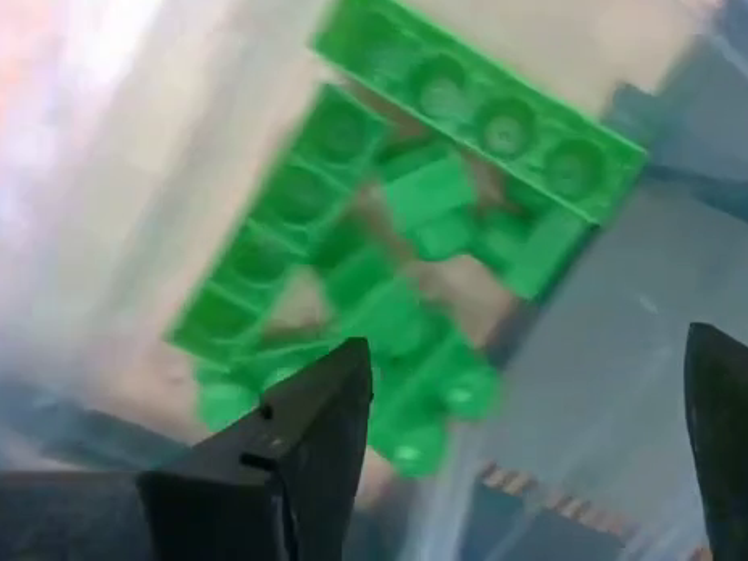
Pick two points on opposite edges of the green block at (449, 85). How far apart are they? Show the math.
Real size ≈ 12.9 cm
Endpoints: (331, 15), (626, 192)
Size in the image = √((626 - 331)² + (192 - 15)²) = 344 px
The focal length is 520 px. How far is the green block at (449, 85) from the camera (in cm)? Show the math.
Distance = focal length · real size / size in the image = 520 · 12.9 / 344 = 19.5 cm
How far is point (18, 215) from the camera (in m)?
0.234
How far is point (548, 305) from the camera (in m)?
0.292
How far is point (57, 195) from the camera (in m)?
0.234
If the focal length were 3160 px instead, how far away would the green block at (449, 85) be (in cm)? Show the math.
Distance = focal length · real size / size in the image = 3160 · 12.9 / 344 = 118.5 cm
